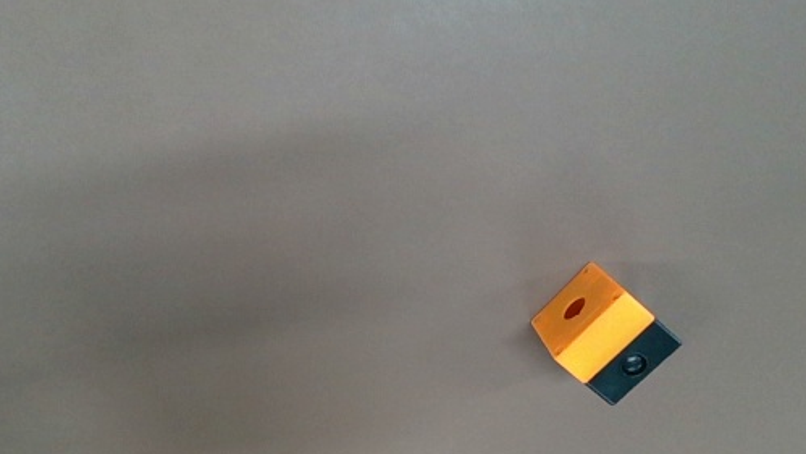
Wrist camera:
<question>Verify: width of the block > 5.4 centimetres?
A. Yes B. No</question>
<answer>A</answer>
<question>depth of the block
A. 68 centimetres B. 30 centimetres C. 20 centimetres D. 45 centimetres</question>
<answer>D</answer>
